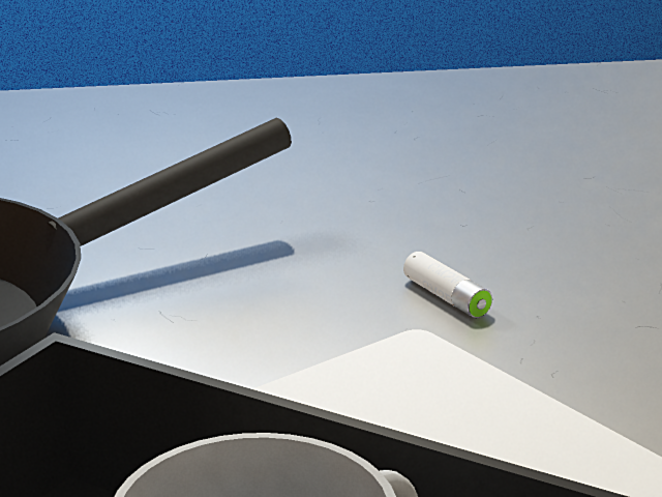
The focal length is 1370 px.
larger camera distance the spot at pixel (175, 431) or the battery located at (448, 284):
the battery located at (448, 284)
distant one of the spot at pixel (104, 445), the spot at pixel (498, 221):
the spot at pixel (498, 221)
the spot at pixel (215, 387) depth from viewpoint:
57.4 cm
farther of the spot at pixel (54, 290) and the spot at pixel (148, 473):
the spot at pixel (54, 290)
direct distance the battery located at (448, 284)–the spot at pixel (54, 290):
23.1 cm
